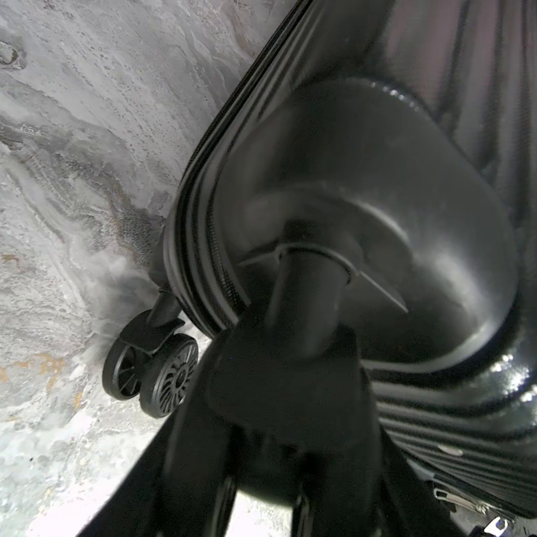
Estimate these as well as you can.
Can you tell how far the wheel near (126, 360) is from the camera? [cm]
20.9 cm.

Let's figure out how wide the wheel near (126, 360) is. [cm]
2.6 cm.

